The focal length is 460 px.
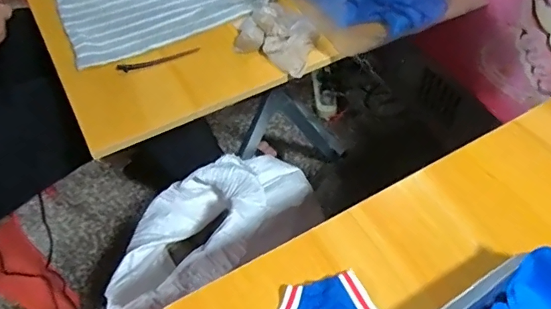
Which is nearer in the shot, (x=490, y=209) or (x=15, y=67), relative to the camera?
(x=490, y=209)

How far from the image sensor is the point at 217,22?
666 millimetres

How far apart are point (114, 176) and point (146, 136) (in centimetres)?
74.5

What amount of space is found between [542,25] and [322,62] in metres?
0.340

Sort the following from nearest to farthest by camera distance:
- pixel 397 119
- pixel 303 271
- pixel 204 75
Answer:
pixel 303 271
pixel 204 75
pixel 397 119

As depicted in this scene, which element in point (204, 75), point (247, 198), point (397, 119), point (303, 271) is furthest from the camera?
point (397, 119)

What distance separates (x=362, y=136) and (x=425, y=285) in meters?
0.803

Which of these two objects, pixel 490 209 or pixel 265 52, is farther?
pixel 265 52

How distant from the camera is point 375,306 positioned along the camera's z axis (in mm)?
438

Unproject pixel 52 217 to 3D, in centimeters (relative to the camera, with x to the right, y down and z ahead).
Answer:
(-54.0, 15.3, 117.6)

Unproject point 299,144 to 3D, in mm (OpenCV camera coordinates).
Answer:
(67, -27, 1258)

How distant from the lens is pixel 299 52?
611mm

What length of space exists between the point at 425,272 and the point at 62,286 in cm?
69.3

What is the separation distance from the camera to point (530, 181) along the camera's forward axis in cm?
52.9

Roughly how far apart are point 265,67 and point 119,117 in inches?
7.57

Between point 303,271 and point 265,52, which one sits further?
point 265,52

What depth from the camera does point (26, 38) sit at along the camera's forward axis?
1.996ft

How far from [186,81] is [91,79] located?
12.2 centimetres

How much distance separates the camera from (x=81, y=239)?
1136 mm

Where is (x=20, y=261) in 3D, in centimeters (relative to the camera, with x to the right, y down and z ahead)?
(-43.2, 18.1, 83.0)

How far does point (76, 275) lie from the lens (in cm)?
109.7

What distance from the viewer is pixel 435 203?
1.619 feet

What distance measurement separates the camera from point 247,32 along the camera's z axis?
615 millimetres
